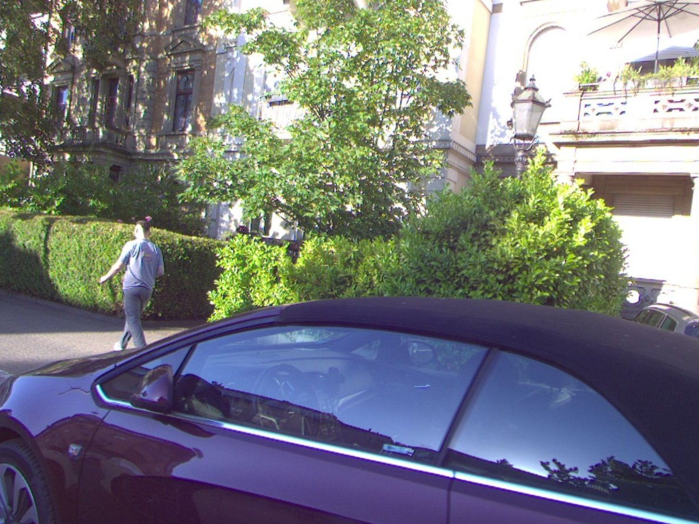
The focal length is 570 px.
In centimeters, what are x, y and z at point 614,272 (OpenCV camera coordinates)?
(381, 14, 788)

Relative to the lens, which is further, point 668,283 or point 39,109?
point 39,109

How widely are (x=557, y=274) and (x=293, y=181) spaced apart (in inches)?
222

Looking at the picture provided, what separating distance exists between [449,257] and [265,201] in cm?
335

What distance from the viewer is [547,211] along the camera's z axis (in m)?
6.73

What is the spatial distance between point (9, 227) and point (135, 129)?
469 inches

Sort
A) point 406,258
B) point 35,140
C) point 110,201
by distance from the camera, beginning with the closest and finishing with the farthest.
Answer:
1. point 406,258
2. point 110,201
3. point 35,140

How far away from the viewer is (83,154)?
75.9 feet

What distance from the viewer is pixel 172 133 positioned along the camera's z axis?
74.6ft

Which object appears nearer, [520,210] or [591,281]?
[520,210]

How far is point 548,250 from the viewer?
20.6ft

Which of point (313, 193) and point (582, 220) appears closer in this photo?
point (582, 220)

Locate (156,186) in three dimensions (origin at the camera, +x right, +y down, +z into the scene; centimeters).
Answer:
(-619, -232, 1914)

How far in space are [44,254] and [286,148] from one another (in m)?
5.16

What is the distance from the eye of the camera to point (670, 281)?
11.9 meters

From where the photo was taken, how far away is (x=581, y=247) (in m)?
6.51

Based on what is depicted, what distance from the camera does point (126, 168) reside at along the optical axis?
23.4 meters

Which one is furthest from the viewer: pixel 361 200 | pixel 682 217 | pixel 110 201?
pixel 110 201

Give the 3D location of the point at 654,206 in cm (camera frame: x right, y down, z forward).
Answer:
(688, -121, 1236)

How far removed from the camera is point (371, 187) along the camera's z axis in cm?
1063

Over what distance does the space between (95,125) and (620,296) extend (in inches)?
902

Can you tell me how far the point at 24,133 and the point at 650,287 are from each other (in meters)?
17.9

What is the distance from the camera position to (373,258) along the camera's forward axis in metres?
7.49
